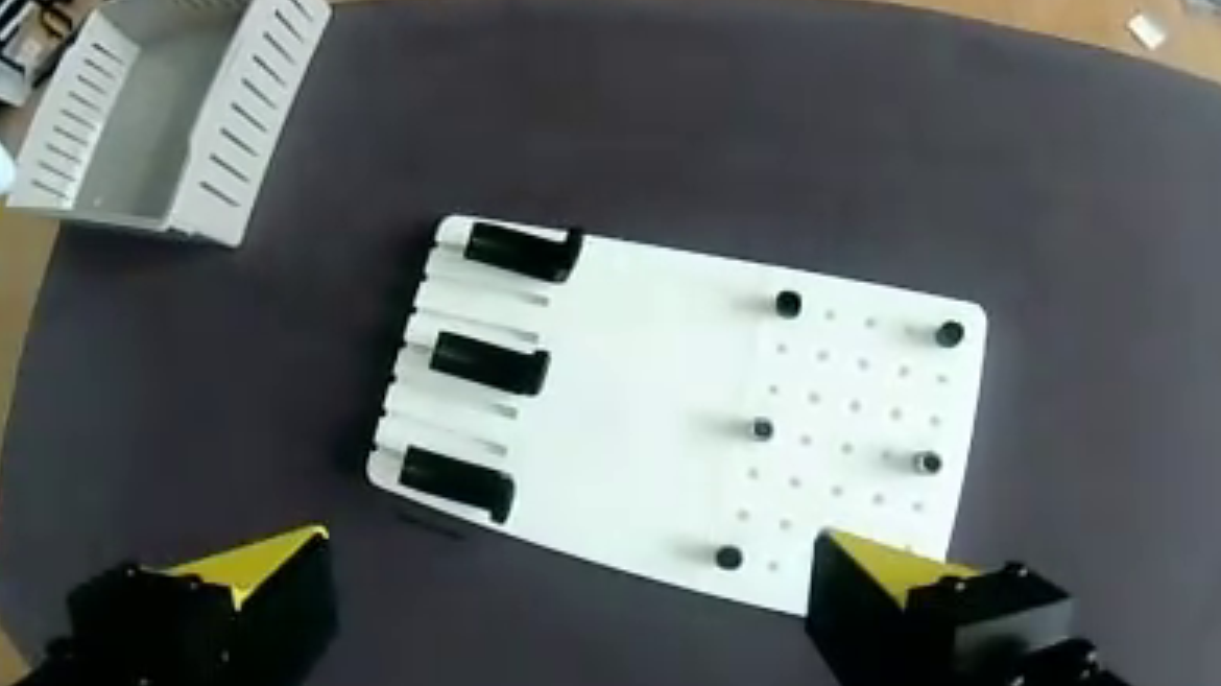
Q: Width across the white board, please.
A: Somewhere near 15.6 centimeters.
